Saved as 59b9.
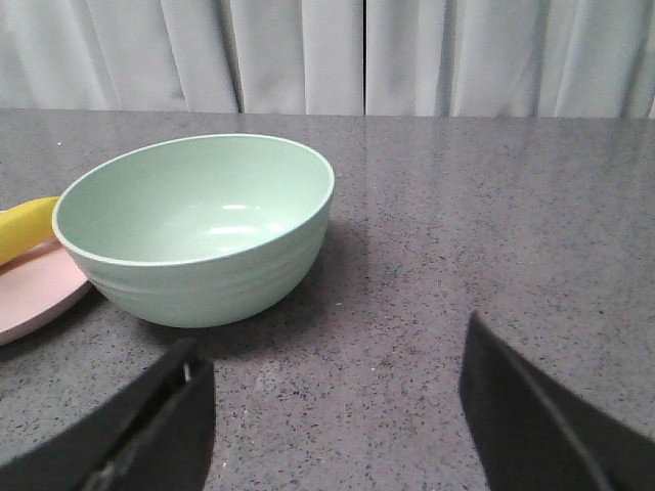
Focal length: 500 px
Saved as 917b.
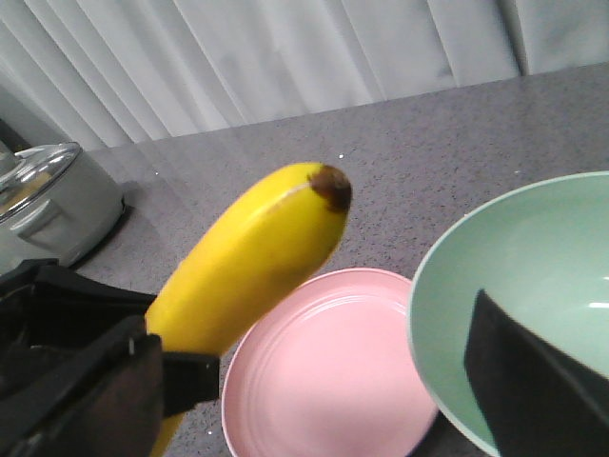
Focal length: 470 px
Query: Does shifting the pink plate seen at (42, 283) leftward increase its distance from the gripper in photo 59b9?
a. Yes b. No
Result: a.
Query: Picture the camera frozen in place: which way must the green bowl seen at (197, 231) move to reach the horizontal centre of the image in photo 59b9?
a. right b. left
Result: a.
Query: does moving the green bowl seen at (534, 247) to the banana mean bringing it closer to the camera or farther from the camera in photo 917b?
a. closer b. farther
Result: a.
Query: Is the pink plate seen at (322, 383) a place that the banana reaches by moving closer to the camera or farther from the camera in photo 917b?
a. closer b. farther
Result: b.
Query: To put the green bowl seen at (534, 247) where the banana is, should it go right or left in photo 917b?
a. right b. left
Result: b.
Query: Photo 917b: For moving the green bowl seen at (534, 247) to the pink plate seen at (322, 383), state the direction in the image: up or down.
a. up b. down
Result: b.
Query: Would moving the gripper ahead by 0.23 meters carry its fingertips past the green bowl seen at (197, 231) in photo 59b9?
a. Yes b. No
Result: b.
